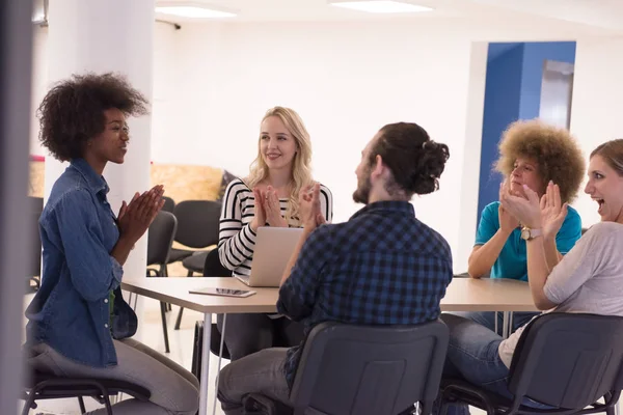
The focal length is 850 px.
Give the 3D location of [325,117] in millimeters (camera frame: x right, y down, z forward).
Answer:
(145, -928, 8766)

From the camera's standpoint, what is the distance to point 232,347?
325 centimetres

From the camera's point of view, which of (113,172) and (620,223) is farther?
(113,172)

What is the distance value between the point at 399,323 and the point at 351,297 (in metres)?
0.15

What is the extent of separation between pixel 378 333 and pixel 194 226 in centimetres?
466

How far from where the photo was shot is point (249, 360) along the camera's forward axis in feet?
8.91

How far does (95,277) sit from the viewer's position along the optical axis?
2.45 metres

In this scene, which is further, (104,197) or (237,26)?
(237,26)

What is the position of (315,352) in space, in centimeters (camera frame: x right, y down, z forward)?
(1, 39, 226)

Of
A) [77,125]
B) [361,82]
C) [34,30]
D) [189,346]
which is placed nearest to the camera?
[34,30]

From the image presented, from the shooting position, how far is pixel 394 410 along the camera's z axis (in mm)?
2402

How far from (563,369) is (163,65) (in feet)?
24.5

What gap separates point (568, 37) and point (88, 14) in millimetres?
4976

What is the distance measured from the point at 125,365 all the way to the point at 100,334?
13cm

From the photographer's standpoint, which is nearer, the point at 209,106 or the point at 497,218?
the point at 497,218

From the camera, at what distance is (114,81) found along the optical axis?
9.31 feet

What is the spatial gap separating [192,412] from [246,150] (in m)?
6.54

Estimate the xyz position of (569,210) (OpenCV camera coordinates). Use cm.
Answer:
(106, 1, 349)

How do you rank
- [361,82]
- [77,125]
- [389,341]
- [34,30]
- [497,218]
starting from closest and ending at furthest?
[34,30], [389,341], [77,125], [497,218], [361,82]

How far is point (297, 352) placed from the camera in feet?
7.98

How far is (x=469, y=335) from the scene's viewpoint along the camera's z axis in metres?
2.90

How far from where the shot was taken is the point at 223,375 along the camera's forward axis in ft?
9.09

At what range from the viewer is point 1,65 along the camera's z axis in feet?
1.87
